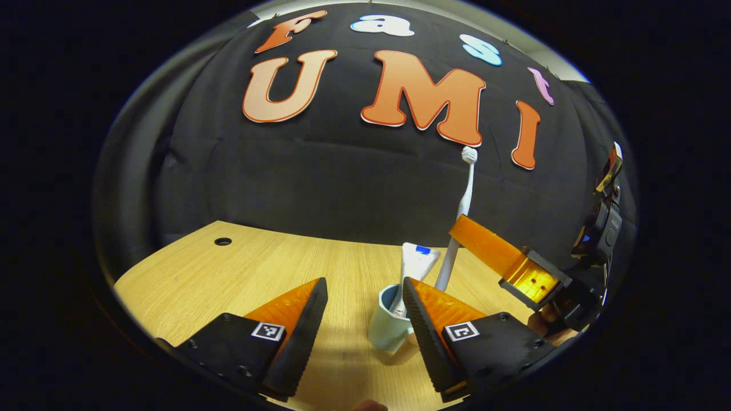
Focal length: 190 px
1. Find the real distance, not the image one, between the spot at (510, 217) and the spot at (449, 95). Use meters. Number only.
0.494
2. What's the range from the camera to the spot at (341, 194) in meters? Number only.
0.459
3. What's the distance from my viewpoint to the spot at (278, 318) in meters? Number only.
0.077
4. Is the spot at (510, 217) nearer the camera than the spot at (324, 114) is?
No
5. How far does the camera sit from the spot at (449, 95) in meters? Number only.
0.372
6. At what distance from the camera does the spot at (381, 117) appear in meters? Number only.
0.395
7. I'm checking: the spot at (281, 133) further than 0.8 m from the camera?
No
